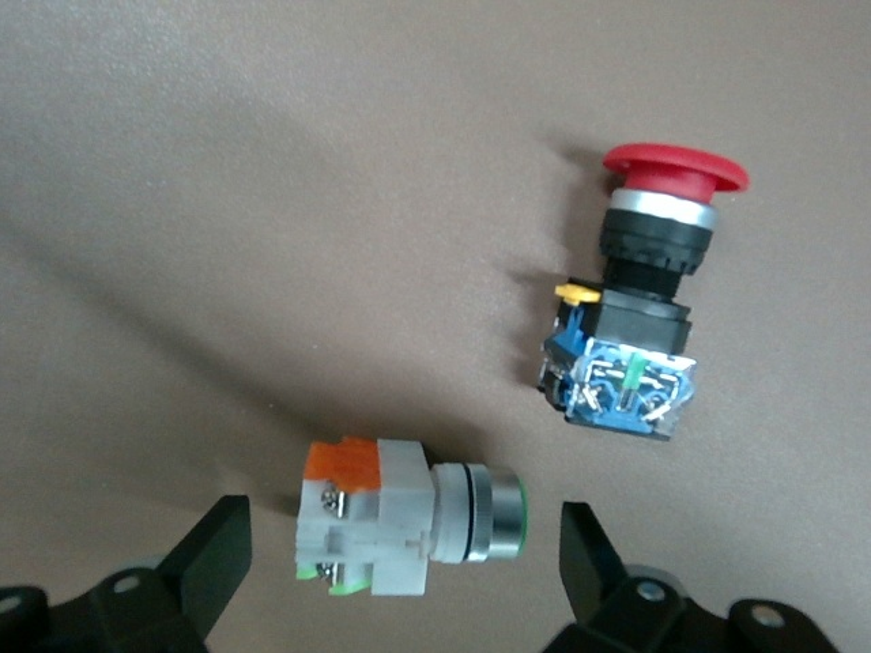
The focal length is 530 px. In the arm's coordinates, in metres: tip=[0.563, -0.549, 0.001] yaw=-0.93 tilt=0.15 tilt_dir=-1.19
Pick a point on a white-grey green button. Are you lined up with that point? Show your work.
White-grey green button: at (402, 520)
Where the gripper would land: (406, 531)
Error right in the picture ≈ -0.003 m
Error up in the picture ≈ 0.019 m
Picture right, in the arm's axes = (cos(yaw), sin(yaw)) = (cos(-0.93), sin(-0.93)) = (0.598, -0.802)
Picture up, in the arm's axes = (-sin(yaw), cos(yaw)) = (0.802, 0.598)
Move = error right × picture right + error up × picture up = -0.003 × (0.598, -0.802) + 0.019 × (0.802, 0.598) = (0.013, 0.014) m
Target = tip + move = (0.563, -0.549) + (0.013, 0.014) = (0.576, -0.535) m
Length of the move = √(0.013² + 0.014²) = 0.019 m
Lined up (within 0.02 m)? 0.019 < 0.02, so yes
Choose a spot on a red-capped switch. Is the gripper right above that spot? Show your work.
Red-capped switch: at (640, 320)
Where the gripper would land: (406, 531)
Error right in the picture ≈ 0.062 m
Error up in the picture ≈ 0.066 m
Picture right, in the arm's axes = (cos(yaw), sin(yaw)) = (cos(-0.93), sin(-0.93)) = (0.598, -0.802)
Picture up, in the arm's axes = (-sin(yaw), cos(yaw)) = (0.802, 0.598)
Move = error right × picture right + error up × picture up = 0.062 × (0.598, -0.802) + 0.066 × (0.802, 0.598) = (0.090, -0.010) m
Target = tip + move = (0.563, -0.549) + (0.090, -0.010) = (0.653, -0.559) m
Length of the move = √(0.090² + (-0.010)²) = 0.091 m
Lined up (within 0.02 m)? 0.091 ≥ 0.02, so no
